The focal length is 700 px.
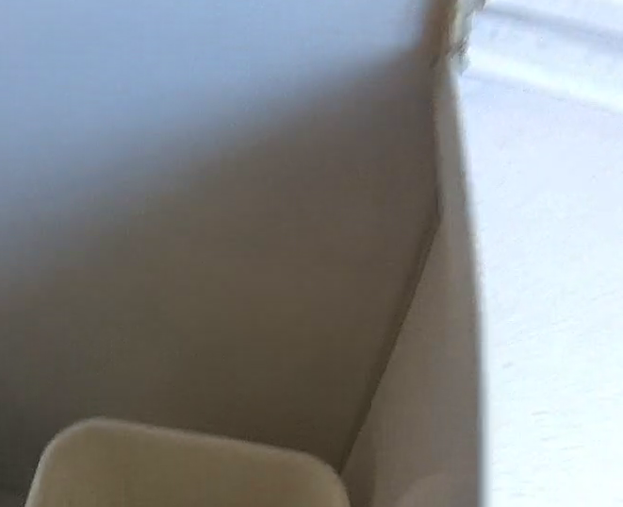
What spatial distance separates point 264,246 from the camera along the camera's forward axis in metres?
0.488

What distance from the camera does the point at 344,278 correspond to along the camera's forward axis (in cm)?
50.8

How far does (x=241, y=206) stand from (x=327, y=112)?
9.5 centimetres

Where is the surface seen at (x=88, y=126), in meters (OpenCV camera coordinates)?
(-0.135, -0.081, 0.416)

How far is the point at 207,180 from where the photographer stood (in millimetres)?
445

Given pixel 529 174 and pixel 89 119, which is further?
pixel 89 119

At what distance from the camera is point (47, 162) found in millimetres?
439

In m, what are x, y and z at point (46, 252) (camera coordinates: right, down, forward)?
(-0.200, -0.004, 0.506)

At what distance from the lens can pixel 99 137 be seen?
422 mm

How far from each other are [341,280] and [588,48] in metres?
0.249

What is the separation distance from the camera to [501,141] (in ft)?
0.995

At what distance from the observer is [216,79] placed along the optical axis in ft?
1.281

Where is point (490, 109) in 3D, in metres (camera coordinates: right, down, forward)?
(0.086, -0.068, 0.319)

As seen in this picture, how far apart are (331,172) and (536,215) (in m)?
0.183

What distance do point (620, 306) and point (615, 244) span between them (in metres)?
0.032

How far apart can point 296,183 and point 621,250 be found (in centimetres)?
22.7

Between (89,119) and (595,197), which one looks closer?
(595,197)

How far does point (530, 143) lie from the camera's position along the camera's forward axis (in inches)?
12.00

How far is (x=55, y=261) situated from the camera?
0.513 m

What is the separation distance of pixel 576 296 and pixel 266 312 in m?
0.328
